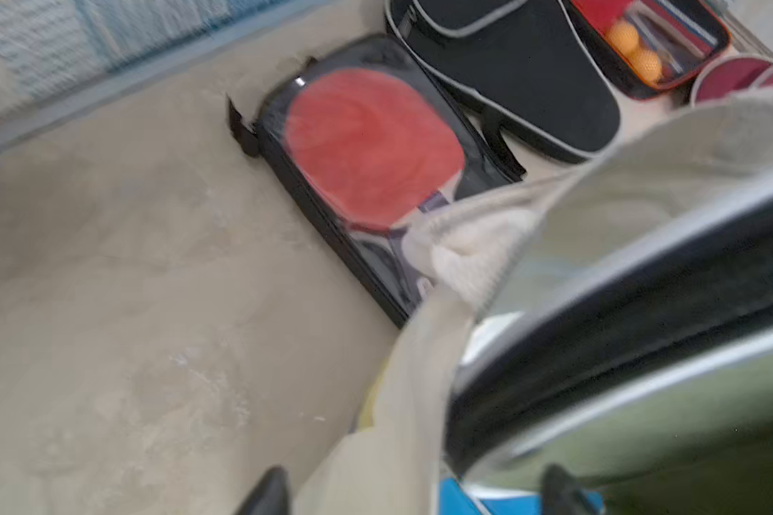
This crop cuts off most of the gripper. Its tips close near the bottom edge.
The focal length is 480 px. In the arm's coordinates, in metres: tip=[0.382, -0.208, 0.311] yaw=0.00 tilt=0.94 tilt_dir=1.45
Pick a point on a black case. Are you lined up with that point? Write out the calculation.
Black case: pixel (376, 264)
Spot straight below the gripper: (359, 475)
Gap right in the image ≈ 0.006 m
Gap up in the image ≈ 0.145 m
Image right, in the arm's axes = (cos(yaw), sin(yaw)) = (cos(0.00), sin(0.00)) = (1.000, 0.000)
Image up, in the arm's axes = (-sin(yaw), cos(yaw)) = (0.000, 1.000)
Move = gap right × image right + gap up × image up = 0.006 × (1.000, 0.000) + 0.145 × (0.000, 1.000) = (0.006, 0.145) m
New position = tip + move = (0.382, -0.208) + (0.006, 0.145) = (0.388, -0.063) m
Distance to move = √(0.006² + 0.145²) = 0.145 m
Lined up (within 0.02 m)? 0.145 ≥ 0.02, so no
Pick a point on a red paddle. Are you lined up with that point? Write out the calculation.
Red paddle: pixel (376, 150)
Spot straight below the gripper: (359, 475)
Gap right in the image ≈ 0.003 m
Gap up in the image ≈ 0.244 m
Image right, in the arm's axes = (cos(yaw), sin(yaw)) = (cos(0.00), sin(0.00)) = (1.000, 0.000)
Image up, in the arm's axes = (-sin(yaw), cos(yaw)) = (0.000, 1.000)
Move = gap right × image right + gap up × image up = 0.003 × (1.000, 0.000) + 0.244 × (0.000, 1.000) = (0.003, 0.244) m
New position = tip + move = (0.382, -0.208) + (0.003, 0.244) = (0.385, 0.036) m
Distance to move = √(0.003² + 0.244²) = 0.244 m
Lined up (within 0.02 m)? 0.244 ≥ 0.02, so no
